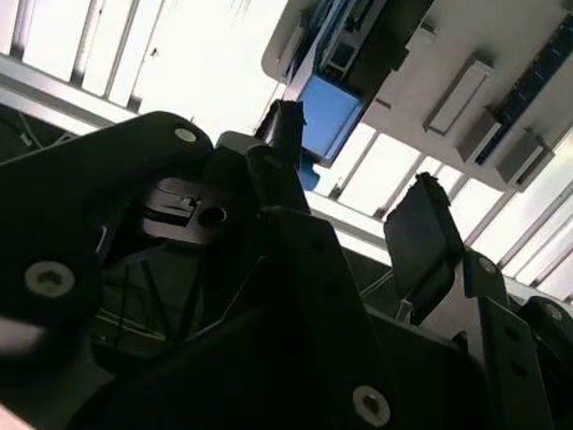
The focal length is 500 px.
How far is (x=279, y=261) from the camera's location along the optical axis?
0.084 metres

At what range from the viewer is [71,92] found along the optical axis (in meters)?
0.343

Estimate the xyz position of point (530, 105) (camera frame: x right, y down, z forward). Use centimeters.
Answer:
(15.1, -6.8, 29.2)

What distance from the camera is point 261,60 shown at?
0.316m

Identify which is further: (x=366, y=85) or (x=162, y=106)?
(x=162, y=106)

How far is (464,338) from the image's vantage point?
0.096 meters

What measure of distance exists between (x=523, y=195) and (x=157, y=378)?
365 millimetres

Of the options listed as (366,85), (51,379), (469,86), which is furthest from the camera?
(469,86)

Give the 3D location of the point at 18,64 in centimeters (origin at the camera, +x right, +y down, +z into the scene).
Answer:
(-17.7, -10.0, 33.2)

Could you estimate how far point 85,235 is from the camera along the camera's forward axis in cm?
7.3

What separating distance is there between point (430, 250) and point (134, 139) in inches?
3.07

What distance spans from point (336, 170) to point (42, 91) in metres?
0.212

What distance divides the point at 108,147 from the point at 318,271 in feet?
0.145

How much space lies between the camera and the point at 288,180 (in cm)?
10.8

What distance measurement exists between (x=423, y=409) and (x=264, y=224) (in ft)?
0.136

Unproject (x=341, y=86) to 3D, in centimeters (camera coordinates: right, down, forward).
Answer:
(1.9, -4.5, 16.9)

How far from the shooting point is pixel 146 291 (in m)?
1.474

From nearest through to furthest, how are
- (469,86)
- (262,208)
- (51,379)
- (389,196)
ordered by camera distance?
(51,379)
(262,208)
(469,86)
(389,196)

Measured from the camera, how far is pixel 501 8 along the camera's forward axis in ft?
0.936

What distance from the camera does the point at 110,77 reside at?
0.337 metres

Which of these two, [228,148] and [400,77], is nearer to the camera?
[228,148]

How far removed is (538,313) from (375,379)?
0.207 ft

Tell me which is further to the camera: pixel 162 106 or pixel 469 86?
pixel 162 106
